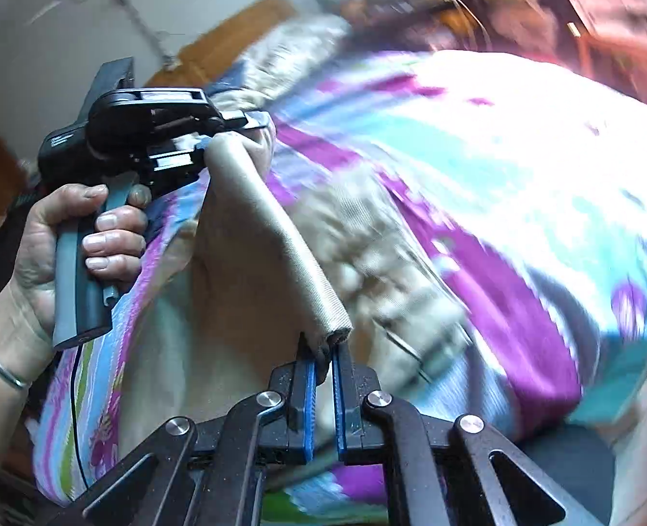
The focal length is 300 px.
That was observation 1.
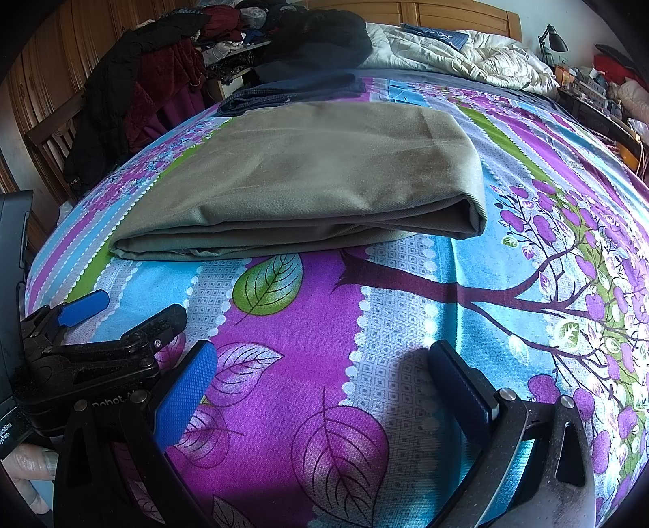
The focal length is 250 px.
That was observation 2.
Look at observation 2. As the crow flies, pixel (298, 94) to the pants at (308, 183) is 453 millimeters.
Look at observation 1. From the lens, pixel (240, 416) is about 70 millimeters away.
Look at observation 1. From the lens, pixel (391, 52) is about 753 millimeters away.
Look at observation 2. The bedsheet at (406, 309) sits 127 millimeters from the camera.
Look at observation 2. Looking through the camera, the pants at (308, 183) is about 142 millimeters away.
